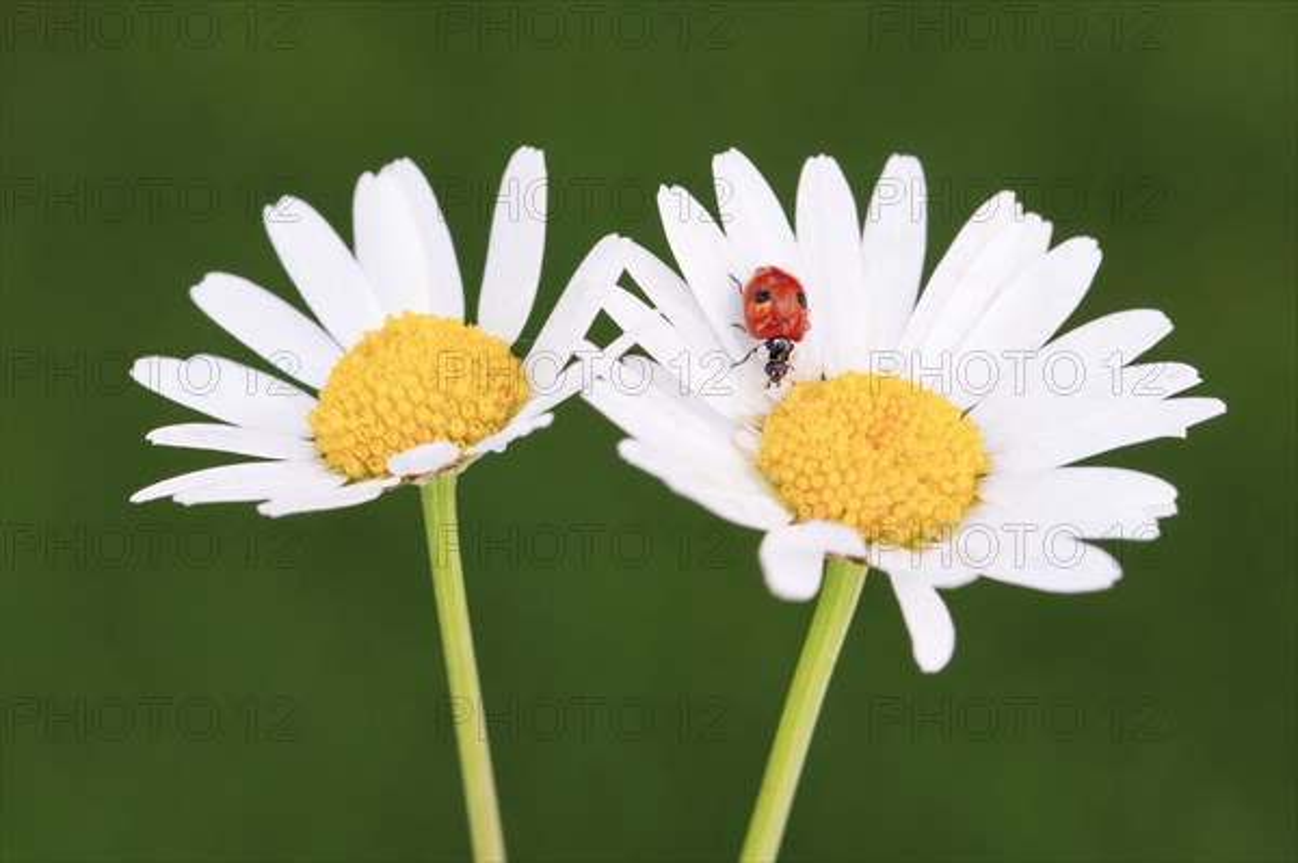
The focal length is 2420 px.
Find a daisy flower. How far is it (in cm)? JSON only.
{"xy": [375, 351], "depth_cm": 14.6}
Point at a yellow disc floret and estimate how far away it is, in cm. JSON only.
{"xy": [414, 392], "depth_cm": 14.1}
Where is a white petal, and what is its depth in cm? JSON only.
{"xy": [1106, 433], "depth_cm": 13.7}
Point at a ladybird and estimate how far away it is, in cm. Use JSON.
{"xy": [775, 319], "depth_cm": 13.6}
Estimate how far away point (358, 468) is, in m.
0.143
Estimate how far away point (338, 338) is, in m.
0.153
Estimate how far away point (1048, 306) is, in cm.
14.3
